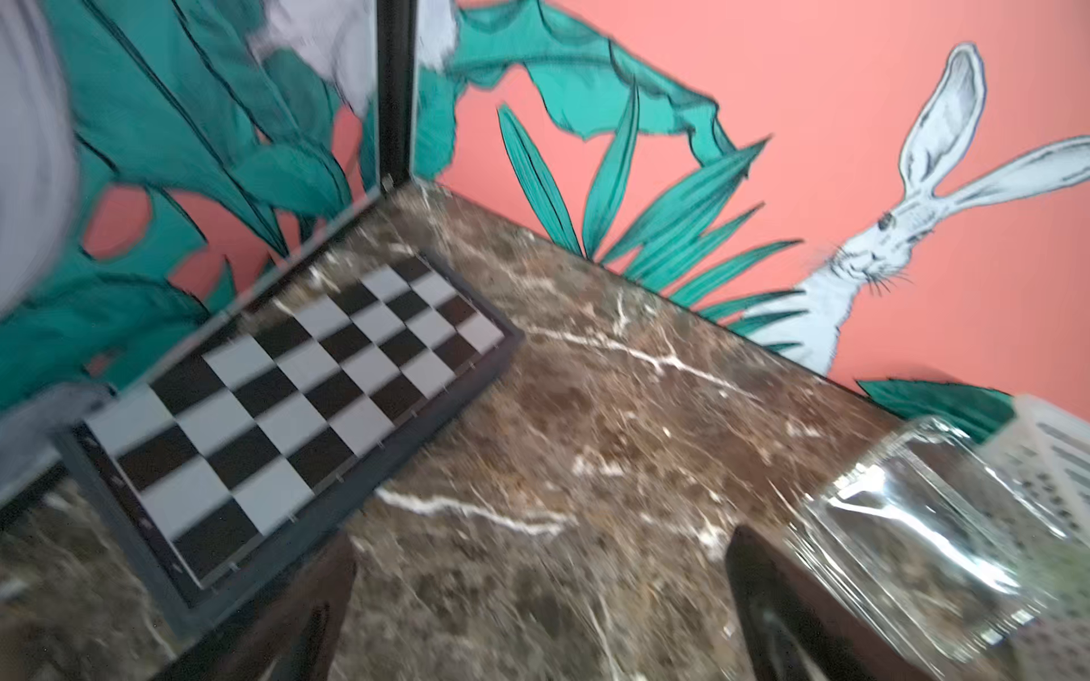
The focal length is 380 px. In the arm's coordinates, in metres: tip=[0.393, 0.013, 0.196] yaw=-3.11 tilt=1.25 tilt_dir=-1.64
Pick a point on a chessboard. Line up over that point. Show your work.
Chessboard: pixel (306, 383)
Where the gripper would land: (449, 646)
Offset right in the picture ≈ -0.116 m
Offset up in the picture ≈ 0.121 m
Picture right, in the arm's axes = (cos(yaw), sin(yaw)) = (cos(-3.11), sin(-3.11)) = (-1.000, -0.032)
Picture up, in the arm's axes = (-sin(yaw), cos(yaw)) = (0.032, -1.000)
Move = offset right * picture right + offset up * picture up = -0.116 * (-1.000, -0.032) + 0.121 * (0.032, -1.000) = (0.120, -0.117) m
Goal = tip + move = (0.393, 0.013) + (0.120, -0.117) = (0.513, -0.104) m
Length of the move = sqrt(0.120^2 + (-0.117)^2) = 0.168 m
Lined up to begin with (within 0.02 m)? 0.168 >= 0.02, so no
